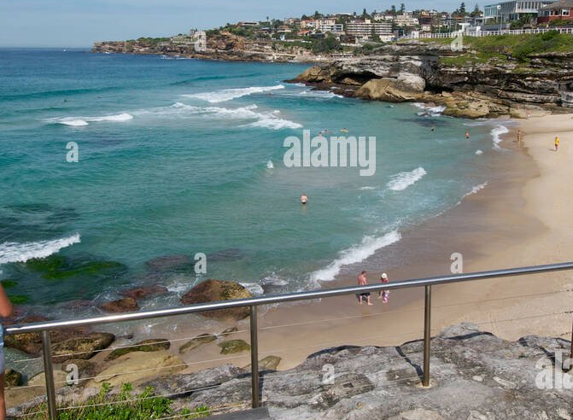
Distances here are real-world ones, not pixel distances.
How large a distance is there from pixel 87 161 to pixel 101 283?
66.6 ft

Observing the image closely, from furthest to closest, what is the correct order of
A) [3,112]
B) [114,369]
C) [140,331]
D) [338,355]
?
[3,112], [140,331], [114,369], [338,355]

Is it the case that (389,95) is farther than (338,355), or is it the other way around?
(389,95)

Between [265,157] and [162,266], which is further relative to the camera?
[265,157]

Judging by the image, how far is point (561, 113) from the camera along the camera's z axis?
5310cm

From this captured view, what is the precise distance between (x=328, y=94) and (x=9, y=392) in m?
69.8

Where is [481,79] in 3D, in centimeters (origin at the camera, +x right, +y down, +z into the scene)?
(2205, -1472, 6411)

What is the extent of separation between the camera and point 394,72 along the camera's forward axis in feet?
242

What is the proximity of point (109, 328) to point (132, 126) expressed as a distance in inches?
1486

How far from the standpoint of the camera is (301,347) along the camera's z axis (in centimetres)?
1458

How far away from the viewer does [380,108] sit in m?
63.3

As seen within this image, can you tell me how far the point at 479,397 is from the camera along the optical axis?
5.23 m

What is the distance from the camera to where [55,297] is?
18.5 metres

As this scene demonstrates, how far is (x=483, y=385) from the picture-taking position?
5.46 metres

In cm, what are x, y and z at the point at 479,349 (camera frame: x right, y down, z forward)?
(215, 154, 638)

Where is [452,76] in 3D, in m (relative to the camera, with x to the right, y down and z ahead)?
(19.69, -15.84, 67.46)

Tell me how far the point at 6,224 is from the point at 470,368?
24.5m

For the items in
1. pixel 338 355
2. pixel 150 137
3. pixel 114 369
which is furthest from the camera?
pixel 150 137

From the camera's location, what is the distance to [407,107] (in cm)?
6459

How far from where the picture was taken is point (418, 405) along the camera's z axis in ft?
16.9

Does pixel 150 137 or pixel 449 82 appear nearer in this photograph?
pixel 150 137

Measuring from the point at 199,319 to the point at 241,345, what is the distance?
94.9 inches

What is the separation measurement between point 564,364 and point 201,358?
1016 cm
